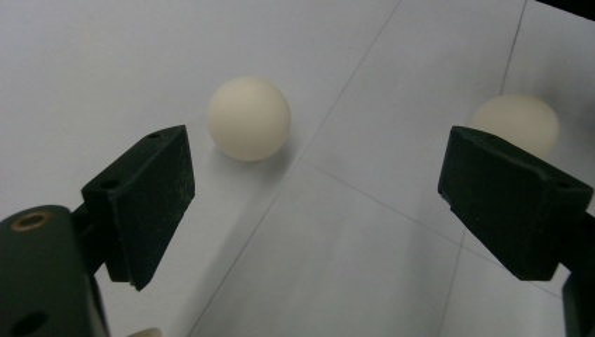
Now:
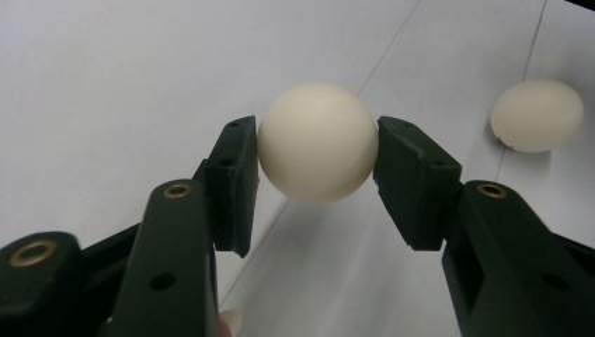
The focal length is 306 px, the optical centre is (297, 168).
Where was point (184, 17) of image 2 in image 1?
[148, 33]
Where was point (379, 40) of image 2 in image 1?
[354, 51]
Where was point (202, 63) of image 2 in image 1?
[166, 82]
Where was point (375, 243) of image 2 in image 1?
[344, 274]
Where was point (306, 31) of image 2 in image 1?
[277, 44]
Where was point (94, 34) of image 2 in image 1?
[50, 53]
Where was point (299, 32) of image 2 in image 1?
[270, 46]
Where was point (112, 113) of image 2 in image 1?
[67, 140]
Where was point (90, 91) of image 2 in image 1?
[43, 117]
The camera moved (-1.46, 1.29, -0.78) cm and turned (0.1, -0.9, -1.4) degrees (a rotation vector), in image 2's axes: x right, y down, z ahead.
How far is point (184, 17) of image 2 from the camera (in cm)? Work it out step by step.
Same point in image 1: (148, 33)
Lens distortion: small
Corrected for the turn = (148, 33) rotated by (-0.1, 0.9, 1.4) degrees = (157, 31)
Disparity in x = 157 - 184 = -27 px
Pixels from centre = 157 - 297 = -140 px
Depth = (focal length × move right - pixels from centre × move ahead) / disparity = (306 × (-1.46) - (-140) × (-0.78)) / (-27) = (-446.76 - 109.2) / (-27) = -555.96 / (-27) = 20.6 cm
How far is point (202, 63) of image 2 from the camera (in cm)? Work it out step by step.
Same point in image 1: (166, 82)
Lens distortion: small
Corrected for the turn = (166, 82) rotated by (-0.1, 0.9, 1.4) degrees = (174, 80)
Disparity in x = 174 - 202 = -28 px
Pixels from centre = 174 - 297 = -123 px
Depth = (focal length × move right - pixels from centre × move ahead) / disparity = (306 × (-1.46) - (-123) × (-0.78)) / (-28) = (-446.76 - 95.94) / (-28) = -542.7 / (-28) = 19.4 cm
